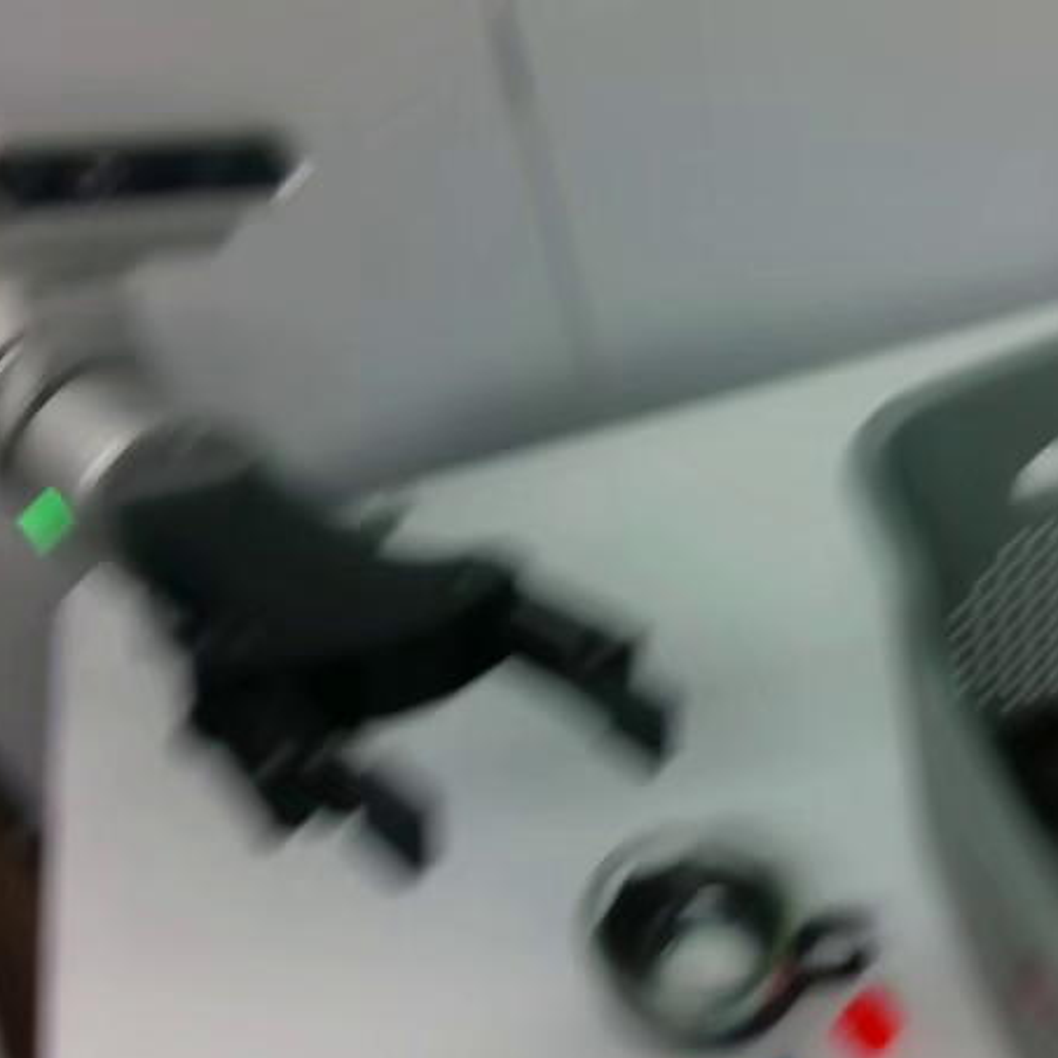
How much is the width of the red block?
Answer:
Looks like 2.3 cm.
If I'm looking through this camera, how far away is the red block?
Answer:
It's about 48.6 cm away.
